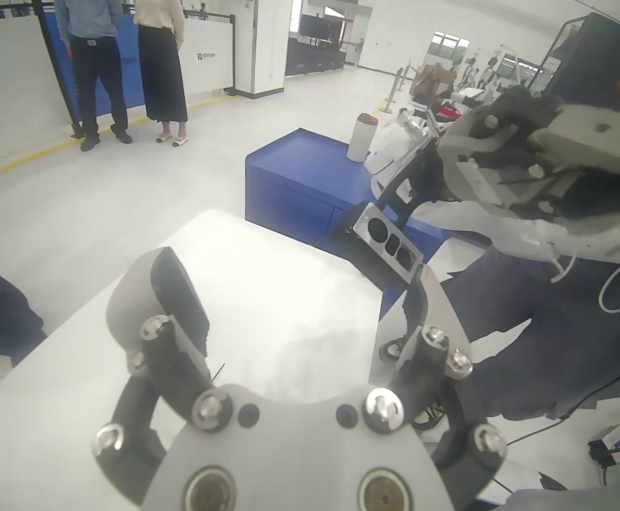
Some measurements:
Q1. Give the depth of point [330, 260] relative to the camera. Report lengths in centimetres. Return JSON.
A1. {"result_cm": 67.9}

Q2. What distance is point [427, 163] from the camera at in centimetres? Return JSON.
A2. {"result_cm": 17.3}

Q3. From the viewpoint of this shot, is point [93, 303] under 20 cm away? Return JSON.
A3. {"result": false}

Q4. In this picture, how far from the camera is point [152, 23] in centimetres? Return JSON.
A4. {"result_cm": 175.6}

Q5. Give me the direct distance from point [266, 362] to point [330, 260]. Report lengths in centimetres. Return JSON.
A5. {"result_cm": 33.7}

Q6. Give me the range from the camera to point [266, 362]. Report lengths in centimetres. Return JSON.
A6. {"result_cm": 45.4}

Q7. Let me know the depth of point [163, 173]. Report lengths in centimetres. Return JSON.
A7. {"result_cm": 207.3}

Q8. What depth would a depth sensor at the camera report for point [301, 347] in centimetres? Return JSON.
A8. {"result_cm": 48.8}

